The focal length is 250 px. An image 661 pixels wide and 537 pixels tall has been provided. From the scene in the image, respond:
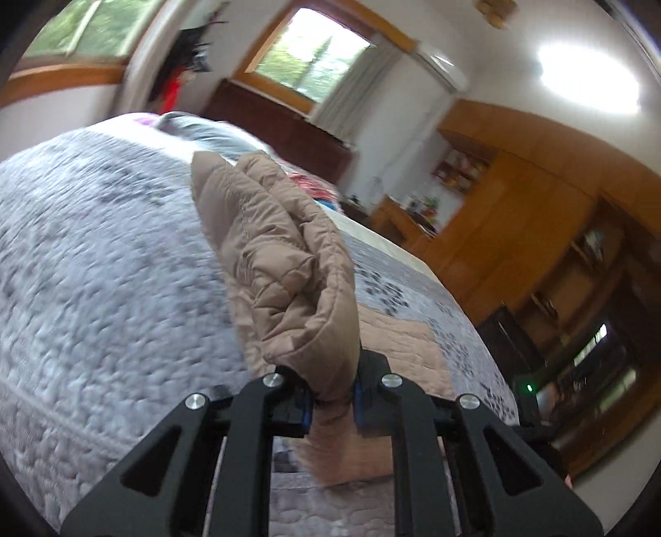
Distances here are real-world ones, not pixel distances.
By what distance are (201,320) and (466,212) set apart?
246.9 cm

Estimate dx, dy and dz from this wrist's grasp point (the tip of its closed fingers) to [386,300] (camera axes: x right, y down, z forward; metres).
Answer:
(0.133, 0.036, 0.468)

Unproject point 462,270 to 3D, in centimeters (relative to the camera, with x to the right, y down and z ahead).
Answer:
(114.8, -0.2, 201.1)

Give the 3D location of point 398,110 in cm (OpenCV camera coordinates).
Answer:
(89.9, -214.1, 280.1)

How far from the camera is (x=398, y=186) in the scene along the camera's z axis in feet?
11.29

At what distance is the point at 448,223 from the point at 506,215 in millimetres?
656

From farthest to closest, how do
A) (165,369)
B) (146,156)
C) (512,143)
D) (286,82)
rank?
(286,82), (512,143), (146,156), (165,369)

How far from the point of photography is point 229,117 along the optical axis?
230.1cm

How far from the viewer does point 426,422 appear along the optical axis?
2.34 inches

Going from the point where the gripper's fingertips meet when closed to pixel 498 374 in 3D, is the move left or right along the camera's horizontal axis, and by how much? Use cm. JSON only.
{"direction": "right", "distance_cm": 56.5}

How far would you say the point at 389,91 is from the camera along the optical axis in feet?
8.59

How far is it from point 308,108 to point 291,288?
10.320ft

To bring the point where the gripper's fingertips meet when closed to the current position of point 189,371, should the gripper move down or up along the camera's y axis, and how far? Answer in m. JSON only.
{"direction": "down", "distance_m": 0.065}

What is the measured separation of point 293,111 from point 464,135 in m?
2.08

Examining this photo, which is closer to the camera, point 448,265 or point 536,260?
point 536,260

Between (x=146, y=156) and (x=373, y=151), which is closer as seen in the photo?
(x=146, y=156)

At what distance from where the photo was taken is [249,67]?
2093 mm

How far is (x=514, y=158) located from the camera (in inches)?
68.92

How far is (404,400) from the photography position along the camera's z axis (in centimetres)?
7.0

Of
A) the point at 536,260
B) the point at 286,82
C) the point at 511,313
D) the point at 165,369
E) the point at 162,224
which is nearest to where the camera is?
the point at 165,369

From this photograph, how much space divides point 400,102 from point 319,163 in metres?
1.43

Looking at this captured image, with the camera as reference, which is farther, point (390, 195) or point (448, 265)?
point (390, 195)

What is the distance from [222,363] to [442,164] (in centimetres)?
397.5

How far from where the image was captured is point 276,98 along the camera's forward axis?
94.71 inches

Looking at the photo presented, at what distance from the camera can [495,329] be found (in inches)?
44.86

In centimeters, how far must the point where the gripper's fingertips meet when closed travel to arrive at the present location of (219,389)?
16.2

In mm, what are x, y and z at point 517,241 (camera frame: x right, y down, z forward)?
(1473, -234, 1601)
